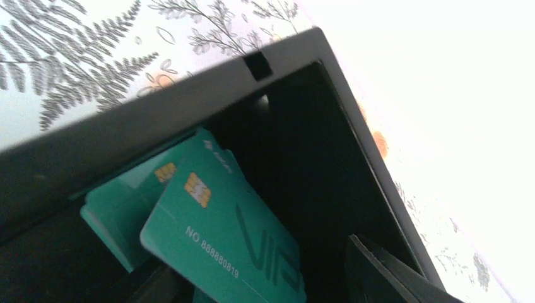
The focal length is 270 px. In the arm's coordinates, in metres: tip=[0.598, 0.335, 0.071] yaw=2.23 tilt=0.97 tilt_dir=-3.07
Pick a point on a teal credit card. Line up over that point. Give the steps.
Teal credit card: at (214, 233)
Where the gripper would land: (254, 249)
Error right in the image ≈ -0.020 m
Error up in the image ≈ 0.005 m
Image right, in the arm's axes = (cos(yaw), sin(yaw)) = (cos(2.23), sin(2.23)) = (-0.612, 0.790)
Image up, in the arm's axes = (-sin(yaw), cos(yaw)) = (-0.790, -0.612)
Move = error right · image right + error up · image up = -0.020 · (-0.612, 0.790) + 0.005 · (-0.790, -0.612) = (0.008, -0.019) m
Goal = tip + move = (0.598, 0.335) + (0.008, -0.019) = (0.606, 0.316) m
Length of the move = √(0.008² + (-0.019)²) = 0.021 m
Lined up already (within 0.02 m)? 0.021 ≥ 0.02, so no
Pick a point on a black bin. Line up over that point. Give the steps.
Black bin: at (296, 136)
Where the gripper would land: (254, 249)
Error right in the image ≈ 0.007 m
Error up in the image ≈ 0.044 m
Image right, in the arm's axes = (cos(yaw), sin(yaw)) = (cos(2.23), sin(2.23)) = (-0.612, 0.790)
Image up, in the arm's axes = (-sin(yaw), cos(yaw)) = (-0.790, -0.612)
Move = error right · image right + error up · image up = 0.007 · (-0.612, 0.790) + 0.044 · (-0.790, -0.612) = (-0.039, -0.021) m
Goal = tip + move = (0.598, 0.335) + (-0.039, -0.021) = (0.559, 0.314) m
Length of the move = √((-0.039)² + (-0.021)²) = 0.044 m
Lined up already (within 0.02 m)? 0.044 ≥ 0.02, so no
